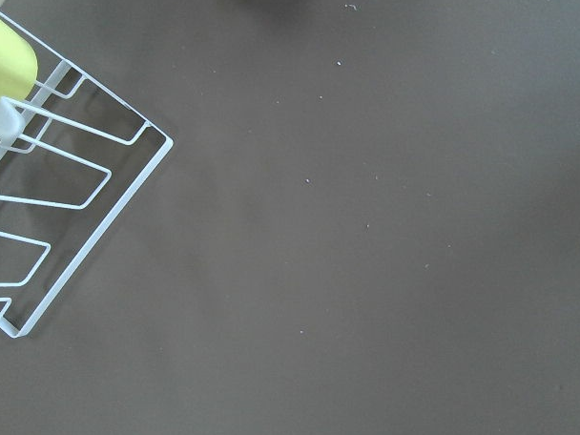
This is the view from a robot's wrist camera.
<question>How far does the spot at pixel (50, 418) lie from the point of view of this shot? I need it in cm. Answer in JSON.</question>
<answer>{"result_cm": 39.4}</answer>
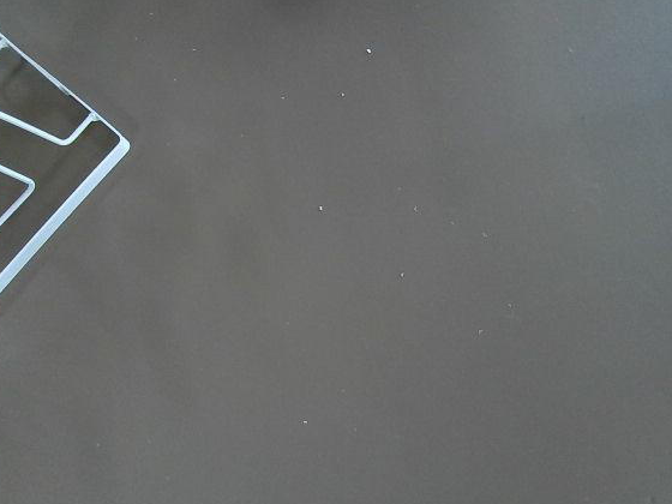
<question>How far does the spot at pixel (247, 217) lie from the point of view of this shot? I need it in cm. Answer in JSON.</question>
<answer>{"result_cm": 35.4}</answer>
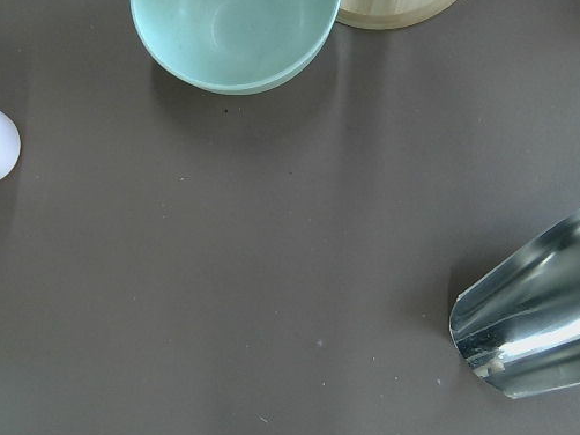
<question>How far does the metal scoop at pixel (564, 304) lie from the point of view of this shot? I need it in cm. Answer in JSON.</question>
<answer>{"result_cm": 29.8}</answer>
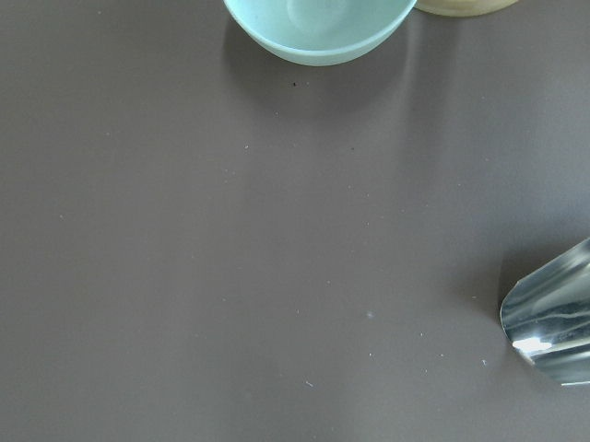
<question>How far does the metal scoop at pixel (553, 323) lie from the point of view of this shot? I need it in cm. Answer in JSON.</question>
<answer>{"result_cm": 25.4}</answer>
